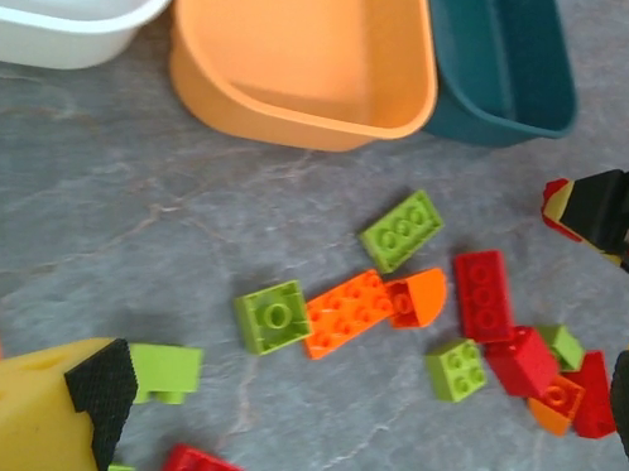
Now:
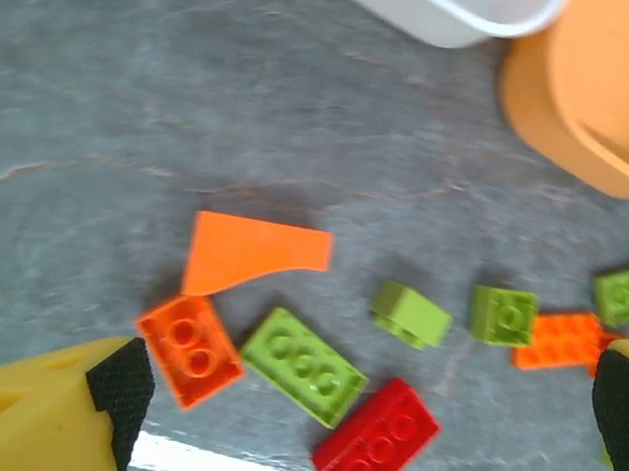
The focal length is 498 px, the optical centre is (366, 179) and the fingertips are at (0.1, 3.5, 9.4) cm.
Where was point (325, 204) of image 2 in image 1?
out of view
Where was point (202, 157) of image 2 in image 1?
out of view
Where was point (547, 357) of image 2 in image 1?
[340, 333]
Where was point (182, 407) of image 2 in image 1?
out of view
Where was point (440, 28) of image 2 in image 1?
[53, 48]
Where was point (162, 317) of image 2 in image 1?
out of view
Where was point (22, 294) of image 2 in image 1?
out of view
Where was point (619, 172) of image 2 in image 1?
[322, 128]
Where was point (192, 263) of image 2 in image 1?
out of view
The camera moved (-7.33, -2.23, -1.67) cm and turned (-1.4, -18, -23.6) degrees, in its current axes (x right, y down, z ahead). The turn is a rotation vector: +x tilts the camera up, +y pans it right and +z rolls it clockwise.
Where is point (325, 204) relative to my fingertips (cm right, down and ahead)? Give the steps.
In image 1: out of view, so can't triangulate
Depth by eye ~ 27.8 cm
Right of the camera = (x - centre x) * depth / focal length = (325 - 366) * 27.8 / 498 = -2.3 cm
Down from the camera = (y - centre y) * depth / focal length = (204 - 179) * 27.8 / 498 = 1.4 cm
Offset = (right, down, depth) - fingertips = (-2.3, 1.4, 27.8) - (0.1, 3.5, 9.4) = (-2.4, -2.1, 18.4) cm
If I closed now, would that point be between the fingertips? no
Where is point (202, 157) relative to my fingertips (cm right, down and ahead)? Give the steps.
In image 1: out of view, so can't triangulate
Depth by eye ~ 25.6 cm
Right of the camera = (x - centre x) * depth / focal length = (202 - 366) * 25.6 / 498 = -8.4 cm
Down from the camera = (y - centre y) * depth / focal length = (157 - 179) * 25.6 / 498 = -1.1 cm
Offset = (right, down, depth) - fingertips = (-8.4, -1.1, 25.6) - (0.1, 3.5, 9.4) = (-8.5, -4.6, 16.2) cm
If I closed now, would that point be between the fingertips? no
